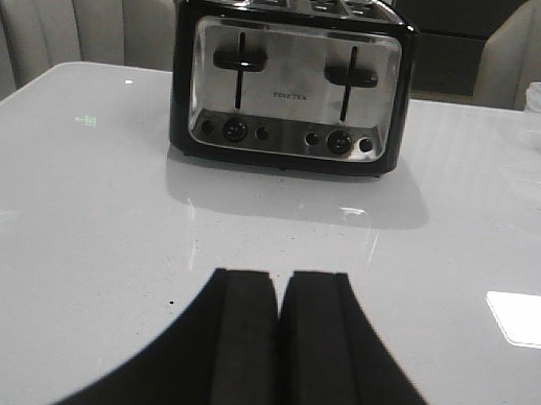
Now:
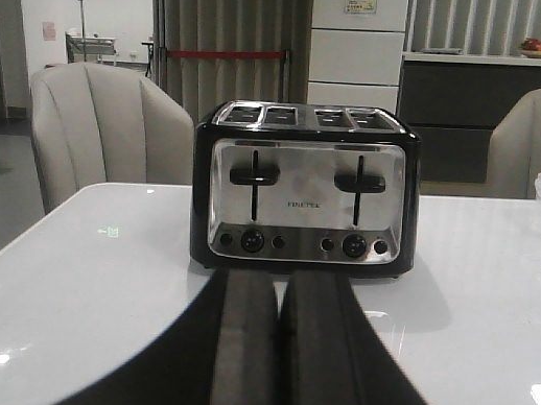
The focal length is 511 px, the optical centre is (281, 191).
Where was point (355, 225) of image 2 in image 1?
[342, 121]
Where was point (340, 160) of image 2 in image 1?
[333, 49]
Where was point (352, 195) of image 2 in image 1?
[341, 89]
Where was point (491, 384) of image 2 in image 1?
[460, 281]
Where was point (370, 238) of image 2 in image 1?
[356, 135]
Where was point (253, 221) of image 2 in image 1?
[236, 110]
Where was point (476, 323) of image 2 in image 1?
[452, 224]
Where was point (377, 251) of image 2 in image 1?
[362, 148]
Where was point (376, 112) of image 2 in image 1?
[373, 2]
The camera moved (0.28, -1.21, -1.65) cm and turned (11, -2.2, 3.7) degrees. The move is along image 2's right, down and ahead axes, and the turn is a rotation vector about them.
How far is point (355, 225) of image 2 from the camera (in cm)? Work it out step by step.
In image 1: (342, 121)
Lens distortion: small
With the camera's turn undone = (342, 121) rotated by (-11, 2.2, -3.7) degrees = (360, 215)
Disparity in y = 215 - 225 = -10 px
Pixels from centre = 215 - 191 = 24 px
Depth = (focal length * move down - pixels from centre * move ahead) / disparity = (511 * (-1.21) - 24 * (-1.65)) / (-10) = (-618.31 - (-39.6)) / (-10) = -578.71 / (-10) = 57.9 cm
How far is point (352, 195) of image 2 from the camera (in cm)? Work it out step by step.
In image 1: (341, 89)
Lens distortion: small
With the camera's turn undone = (341, 89) rotated by (-11, 2.2, -3.7) degrees = (356, 184)
Disparity in y = 184 - 195 = -11 px
Pixels from centre = 184 - 191 = -7 px
Depth = (focal length * move down - pixels from centre * move ahead) / disparity = (511 * (-1.21) - (-7) * (-1.65)) / (-11) = (-618.31 - 11.55) / (-11) = -629.86 / (-11) = 57.3 cm
